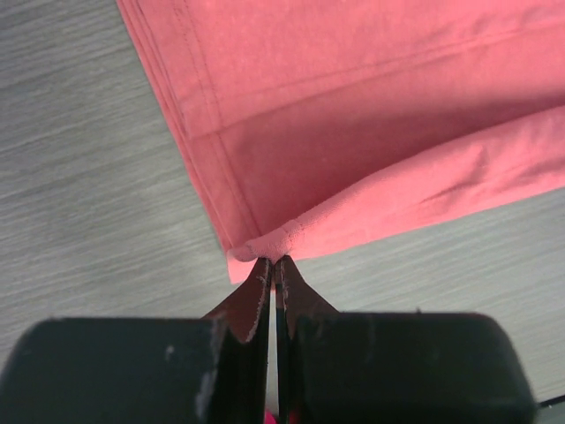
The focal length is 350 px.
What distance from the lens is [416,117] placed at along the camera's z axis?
21.6cm

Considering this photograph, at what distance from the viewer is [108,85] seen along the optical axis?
181 millimetres

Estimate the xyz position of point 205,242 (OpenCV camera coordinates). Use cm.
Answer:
(-5.4, 2.0, 24.0)

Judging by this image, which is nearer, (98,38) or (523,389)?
(523,389)

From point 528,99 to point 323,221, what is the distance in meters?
0.160

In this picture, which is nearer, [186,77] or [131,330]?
[131,330]

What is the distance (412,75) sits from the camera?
0.203m

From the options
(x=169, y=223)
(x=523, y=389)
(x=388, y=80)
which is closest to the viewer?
(x=523, y=389)

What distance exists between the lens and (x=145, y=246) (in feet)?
0.766

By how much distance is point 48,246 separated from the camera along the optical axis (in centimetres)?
22.1

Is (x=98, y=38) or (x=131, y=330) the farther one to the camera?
(x=98, y=38)

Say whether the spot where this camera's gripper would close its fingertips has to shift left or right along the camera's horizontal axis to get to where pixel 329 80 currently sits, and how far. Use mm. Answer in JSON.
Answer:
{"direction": "right", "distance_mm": 30}

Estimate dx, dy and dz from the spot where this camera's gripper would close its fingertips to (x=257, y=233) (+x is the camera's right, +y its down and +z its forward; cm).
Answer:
(-1.4, -0.5, 8.7)

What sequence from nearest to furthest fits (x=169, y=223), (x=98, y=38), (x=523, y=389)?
1. (x=523, y=389)
2. (x=98, y=38)
3. (x=169, y=223)

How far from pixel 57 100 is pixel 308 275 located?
0.197m

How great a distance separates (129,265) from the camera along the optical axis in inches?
9.39

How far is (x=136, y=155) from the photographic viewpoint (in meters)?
0.202

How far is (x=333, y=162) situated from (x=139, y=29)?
0.129 metres

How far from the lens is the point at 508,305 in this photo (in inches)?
13.15

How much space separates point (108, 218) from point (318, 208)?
133mm

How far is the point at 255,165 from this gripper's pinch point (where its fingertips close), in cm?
8.3

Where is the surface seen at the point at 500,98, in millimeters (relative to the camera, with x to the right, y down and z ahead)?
(139, -74, 219)

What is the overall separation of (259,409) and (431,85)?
20.4 centimetres

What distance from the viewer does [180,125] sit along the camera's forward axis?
7.75 inches

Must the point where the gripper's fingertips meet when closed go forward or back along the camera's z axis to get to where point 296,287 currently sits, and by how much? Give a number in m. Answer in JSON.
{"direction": "back", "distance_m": 0.048}

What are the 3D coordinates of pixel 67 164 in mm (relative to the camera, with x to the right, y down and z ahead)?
(-124, -28, 197)

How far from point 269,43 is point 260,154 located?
6.2 cm
